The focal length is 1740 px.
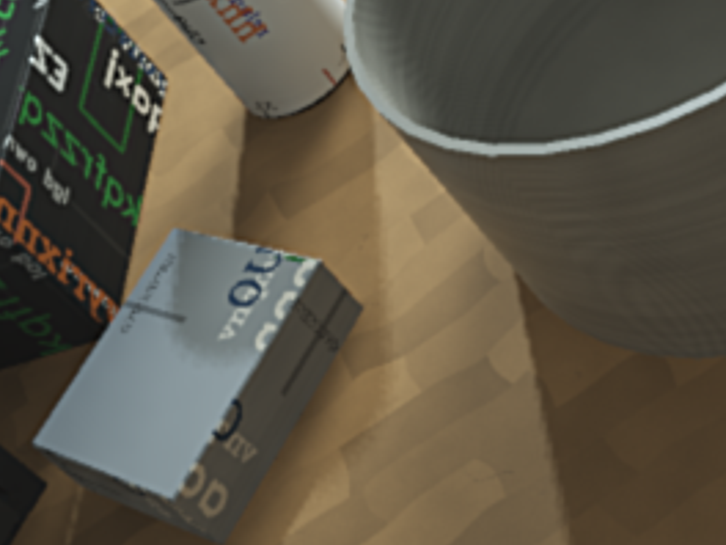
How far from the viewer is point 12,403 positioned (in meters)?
0.624

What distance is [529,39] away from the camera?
1.851 feet

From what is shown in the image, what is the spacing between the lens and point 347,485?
51.9cm

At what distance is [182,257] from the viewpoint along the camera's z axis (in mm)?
576

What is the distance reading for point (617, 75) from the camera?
21.84 inches

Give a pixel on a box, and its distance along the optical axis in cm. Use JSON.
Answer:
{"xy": [15, 174], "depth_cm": 58.7}

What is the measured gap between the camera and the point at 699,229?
0.431 metres
